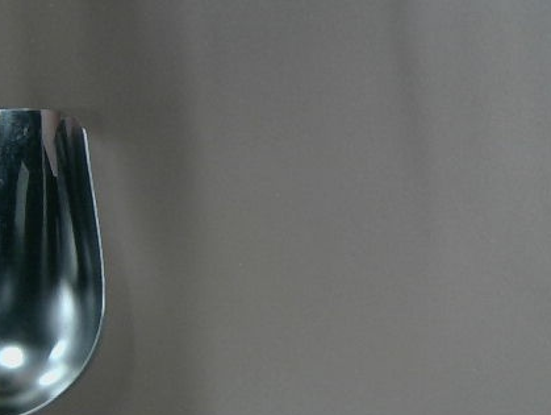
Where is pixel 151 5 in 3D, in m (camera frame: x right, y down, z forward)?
(-0.063, -0.103, 0.322)

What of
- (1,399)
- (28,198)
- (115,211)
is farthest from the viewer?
(115,211)

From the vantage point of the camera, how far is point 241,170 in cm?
31.9

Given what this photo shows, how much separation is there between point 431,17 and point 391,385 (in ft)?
0.639

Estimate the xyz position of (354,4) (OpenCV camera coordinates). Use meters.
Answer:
(0.041, -0.106, 0.319)

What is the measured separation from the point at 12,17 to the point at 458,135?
236 millimetres

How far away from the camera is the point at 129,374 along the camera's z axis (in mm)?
319

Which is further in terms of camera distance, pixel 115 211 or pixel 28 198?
pixel 115 211

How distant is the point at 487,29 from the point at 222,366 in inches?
8.87

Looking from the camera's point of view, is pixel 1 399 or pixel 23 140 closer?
pixel 1 399

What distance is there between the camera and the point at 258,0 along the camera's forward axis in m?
0.321

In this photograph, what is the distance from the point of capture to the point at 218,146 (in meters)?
0.320

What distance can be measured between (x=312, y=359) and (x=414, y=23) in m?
0.184

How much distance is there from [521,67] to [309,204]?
134mm

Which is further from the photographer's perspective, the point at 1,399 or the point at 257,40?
the point at 257,40

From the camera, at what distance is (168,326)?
0.319 meters

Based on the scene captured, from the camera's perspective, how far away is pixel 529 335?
314mm

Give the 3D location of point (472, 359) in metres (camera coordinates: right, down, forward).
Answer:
(0.105, 0.081, 0.314)

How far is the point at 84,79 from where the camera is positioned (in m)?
0.322

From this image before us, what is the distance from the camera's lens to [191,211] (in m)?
0.319

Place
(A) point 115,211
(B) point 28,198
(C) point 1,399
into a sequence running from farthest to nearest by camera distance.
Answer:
(A) point 115,211
(B) point 28,198
(C) point 1,399

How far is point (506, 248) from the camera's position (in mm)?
315

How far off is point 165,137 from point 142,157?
0.050 ft
